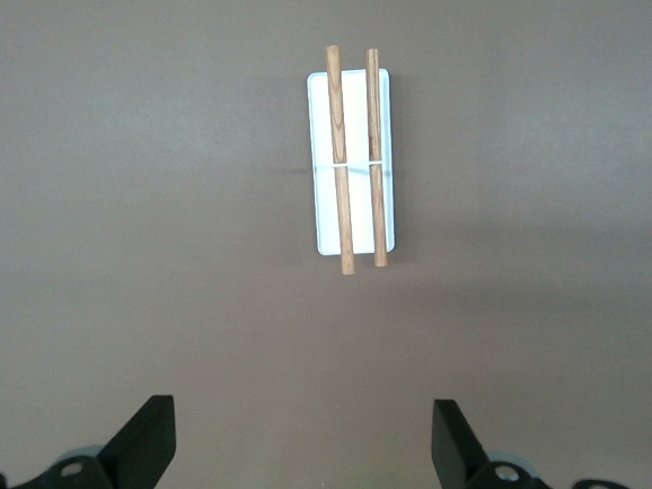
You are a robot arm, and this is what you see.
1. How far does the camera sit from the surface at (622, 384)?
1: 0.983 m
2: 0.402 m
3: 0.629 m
3: 0.629 m
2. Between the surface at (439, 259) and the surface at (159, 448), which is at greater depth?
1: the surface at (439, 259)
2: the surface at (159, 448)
1: the surface at (439, 259)
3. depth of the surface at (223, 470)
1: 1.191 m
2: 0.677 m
2: 0.677 m
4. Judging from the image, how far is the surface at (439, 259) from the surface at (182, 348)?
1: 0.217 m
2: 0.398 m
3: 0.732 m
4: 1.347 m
2: 0.398 m
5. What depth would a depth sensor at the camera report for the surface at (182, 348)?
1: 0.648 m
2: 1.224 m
1: 0.648 m
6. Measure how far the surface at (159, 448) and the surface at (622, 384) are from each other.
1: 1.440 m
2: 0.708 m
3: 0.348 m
2: 0.708 m
